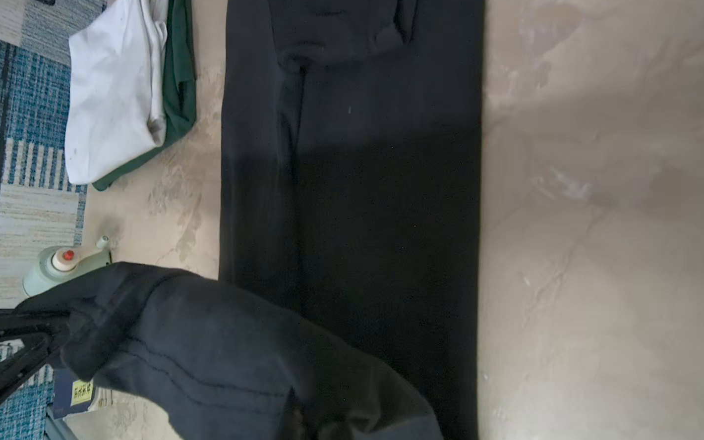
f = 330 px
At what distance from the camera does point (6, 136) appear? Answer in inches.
Roughly 19 inches from the viewpoint.
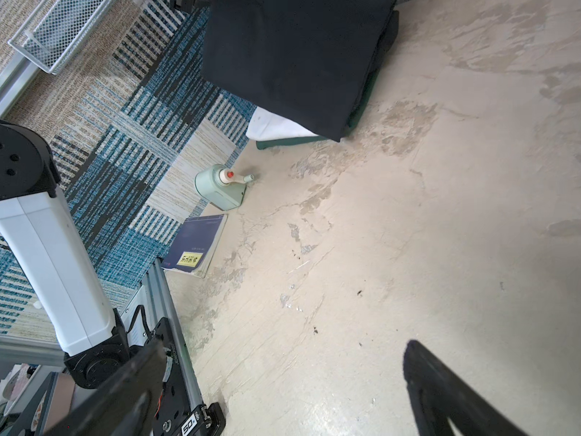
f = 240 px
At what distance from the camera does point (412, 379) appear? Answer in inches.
Roughly 4 inches from the viewpoint.
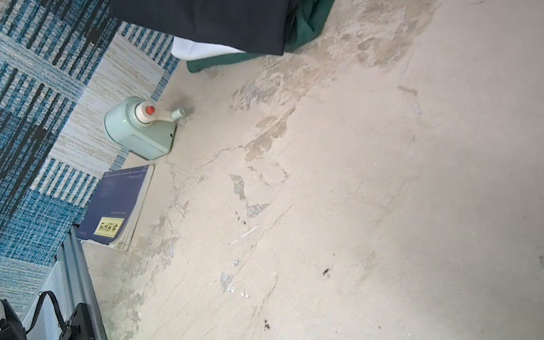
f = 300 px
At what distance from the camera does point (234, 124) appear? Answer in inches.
Roughly 15 inches from the viewpoint.
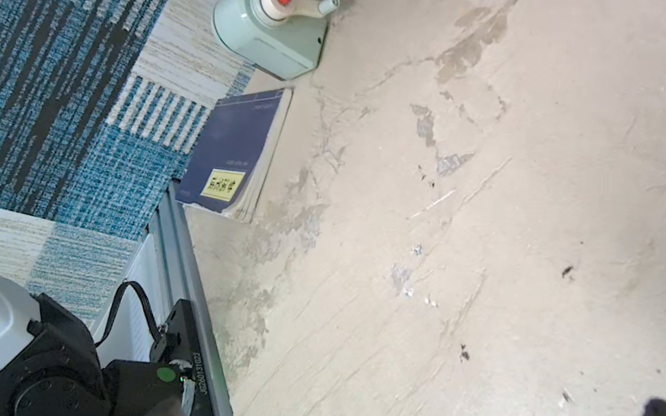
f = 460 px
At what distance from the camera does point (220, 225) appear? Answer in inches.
Roughly 20 inches from the viewpoint.
